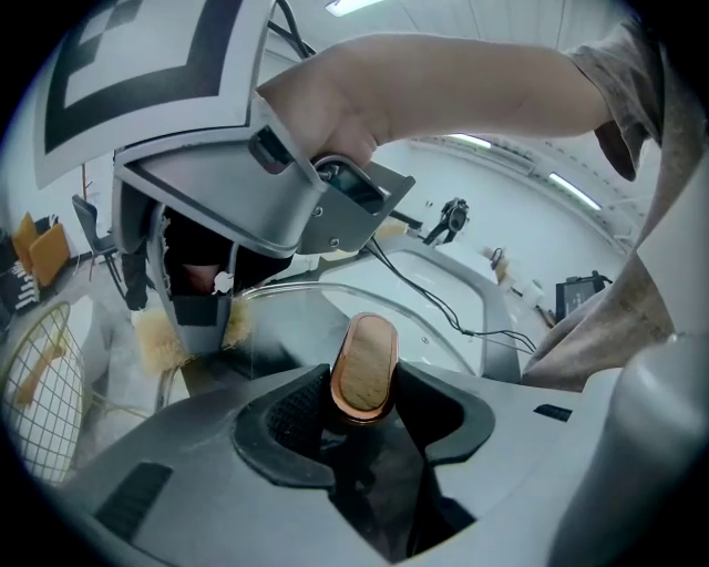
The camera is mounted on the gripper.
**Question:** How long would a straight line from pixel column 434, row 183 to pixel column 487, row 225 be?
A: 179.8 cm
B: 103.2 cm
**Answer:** A

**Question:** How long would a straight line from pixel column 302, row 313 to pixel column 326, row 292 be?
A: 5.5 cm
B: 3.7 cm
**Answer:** A

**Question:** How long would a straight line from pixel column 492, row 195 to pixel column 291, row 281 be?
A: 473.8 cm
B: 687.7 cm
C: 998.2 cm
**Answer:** A

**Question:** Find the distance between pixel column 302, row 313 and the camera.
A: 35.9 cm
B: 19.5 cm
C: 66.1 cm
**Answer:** B

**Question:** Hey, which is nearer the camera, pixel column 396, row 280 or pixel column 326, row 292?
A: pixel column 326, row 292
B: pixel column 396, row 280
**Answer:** A

